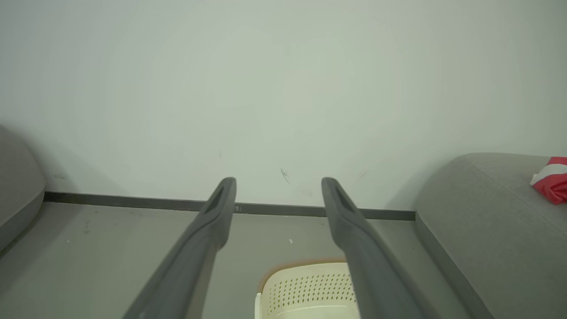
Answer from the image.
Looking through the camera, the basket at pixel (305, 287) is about 0.47 m away.
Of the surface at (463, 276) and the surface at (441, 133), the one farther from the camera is the surface at (441, 133).
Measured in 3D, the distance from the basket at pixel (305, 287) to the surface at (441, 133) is 0.56 m.
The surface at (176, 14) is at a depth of 0.45 m.
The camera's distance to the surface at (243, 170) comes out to 0.67 m.
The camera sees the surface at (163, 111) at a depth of 0.56 m.
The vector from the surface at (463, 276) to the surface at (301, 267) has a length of 0.41 m.
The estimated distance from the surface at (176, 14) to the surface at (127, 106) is 0.27 m.
